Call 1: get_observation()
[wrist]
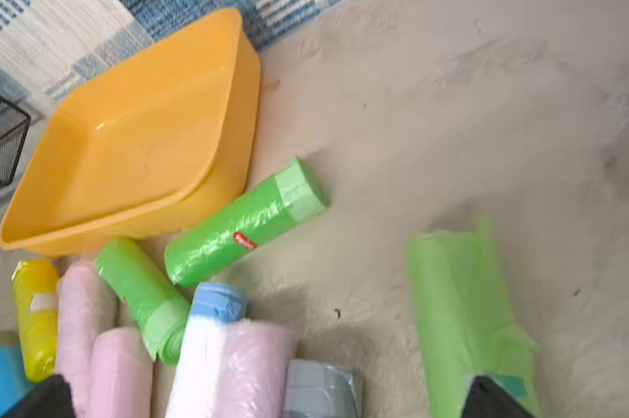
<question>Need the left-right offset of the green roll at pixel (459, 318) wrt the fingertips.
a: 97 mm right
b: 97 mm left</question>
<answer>a</answer>
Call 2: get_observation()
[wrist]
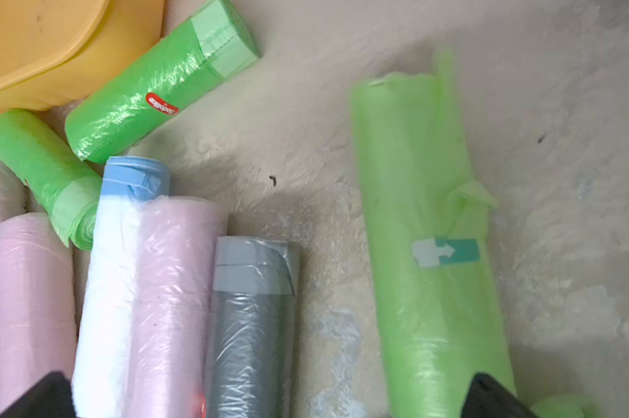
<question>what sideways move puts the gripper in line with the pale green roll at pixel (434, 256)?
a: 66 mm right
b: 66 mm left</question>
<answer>a</answer>
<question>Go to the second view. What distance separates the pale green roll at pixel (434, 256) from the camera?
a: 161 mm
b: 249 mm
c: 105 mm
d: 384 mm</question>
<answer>a</answer>
